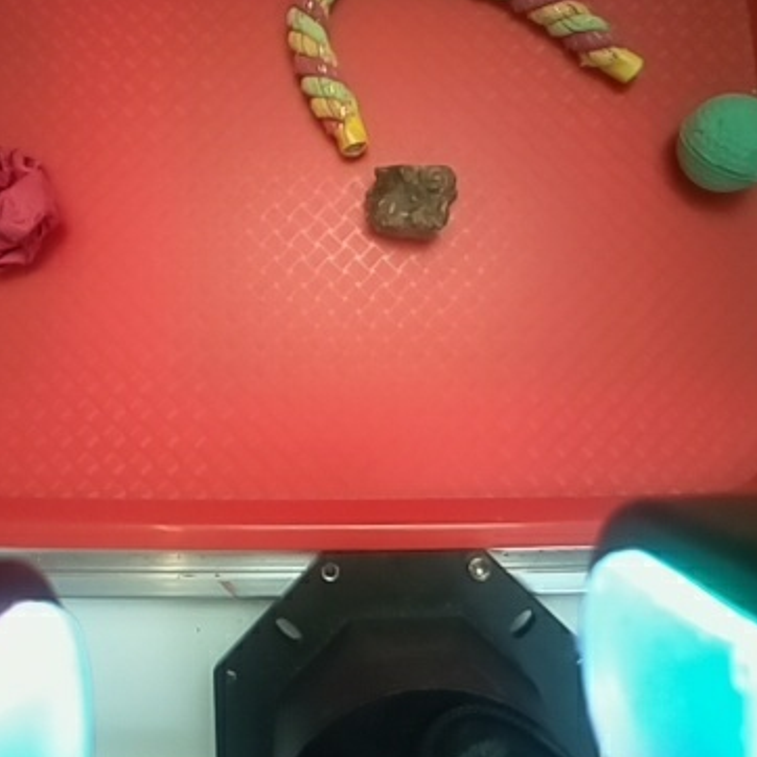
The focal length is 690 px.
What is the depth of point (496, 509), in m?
0.288
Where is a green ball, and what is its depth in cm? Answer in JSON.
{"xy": [728, 139], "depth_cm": 27.6}
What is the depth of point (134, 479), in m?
0.293
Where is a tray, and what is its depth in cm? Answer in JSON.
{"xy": [333, 413], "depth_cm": 29.7}
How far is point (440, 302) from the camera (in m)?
0.301
